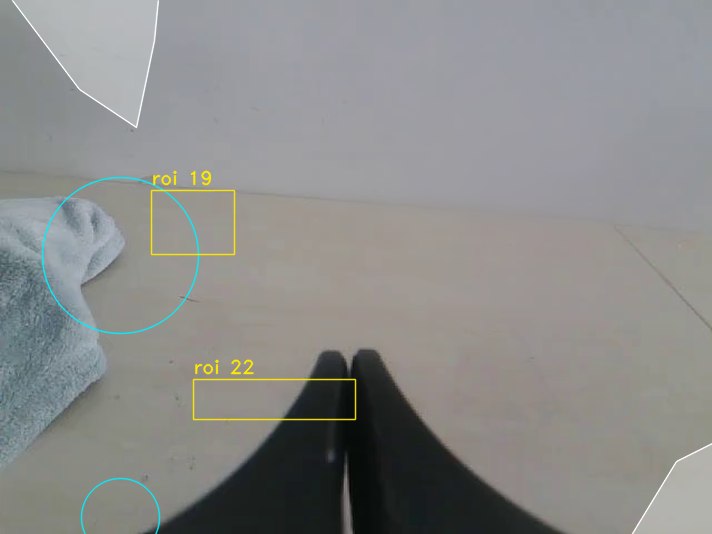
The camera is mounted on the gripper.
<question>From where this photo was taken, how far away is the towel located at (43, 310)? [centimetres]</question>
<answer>38.2 cm</answer>
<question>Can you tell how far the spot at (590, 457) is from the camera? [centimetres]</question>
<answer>36.0 cm</answer>
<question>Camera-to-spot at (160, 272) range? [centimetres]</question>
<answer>49.8 cm</answer>
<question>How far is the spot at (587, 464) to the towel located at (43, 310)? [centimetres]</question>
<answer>37.7 cm</answer>
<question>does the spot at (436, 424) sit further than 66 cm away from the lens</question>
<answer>No</answer>
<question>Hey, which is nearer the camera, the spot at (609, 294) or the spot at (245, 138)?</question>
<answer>The spot at (609, 294)</answer>
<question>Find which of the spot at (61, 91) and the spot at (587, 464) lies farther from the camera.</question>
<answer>The spot at (61, 91)</answer>
